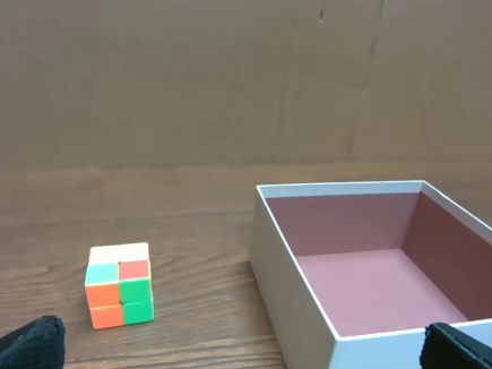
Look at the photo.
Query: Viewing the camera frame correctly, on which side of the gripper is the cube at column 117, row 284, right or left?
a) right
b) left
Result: b) left
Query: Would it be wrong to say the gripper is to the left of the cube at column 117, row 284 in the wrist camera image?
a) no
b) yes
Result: b) yes
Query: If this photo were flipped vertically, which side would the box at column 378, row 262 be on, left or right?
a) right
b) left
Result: a) right
